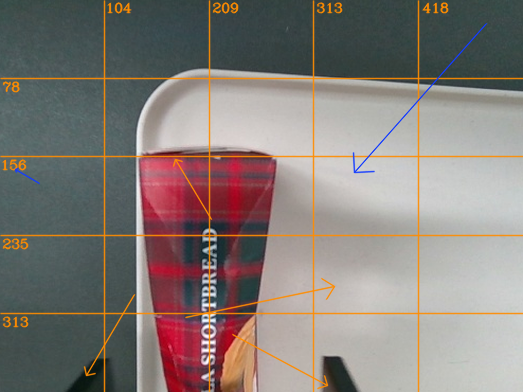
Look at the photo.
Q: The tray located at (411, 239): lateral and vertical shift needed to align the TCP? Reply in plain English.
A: 10.8 cm to the right and 3.7 cm up to line up with the tray located at (411, 239).
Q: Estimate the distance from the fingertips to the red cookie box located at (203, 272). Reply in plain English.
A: About 6.3 cm from the red cookie box located at (203, 272).
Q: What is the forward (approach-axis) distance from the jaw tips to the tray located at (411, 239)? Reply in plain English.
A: Approx. 7.7 cm.
